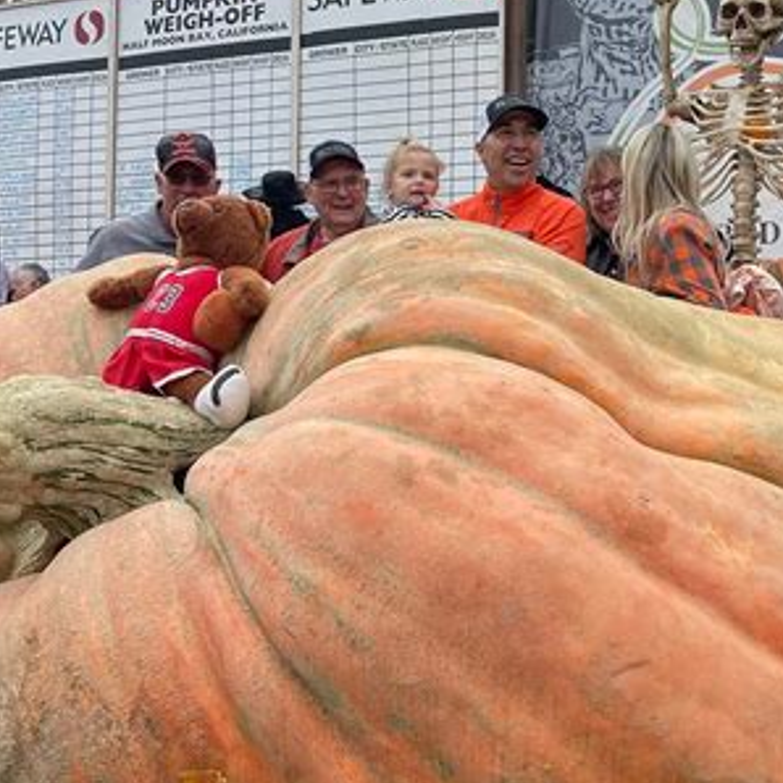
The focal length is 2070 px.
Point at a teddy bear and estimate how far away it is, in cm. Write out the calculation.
Pixel: (193, 308)
Opposite edges: (166, 395), (229, 198)
Span in pixels = sqrt((229 - 166)^2 + (395 - 198)^2) = 207 px
Actual span: about 42.6 cm
Depth = focal length * actual span / span in pixels = 2070 * 42.6 / 207 = 426.0 cm
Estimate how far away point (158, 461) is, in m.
4.06
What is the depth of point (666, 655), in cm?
364.5
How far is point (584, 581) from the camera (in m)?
3.66
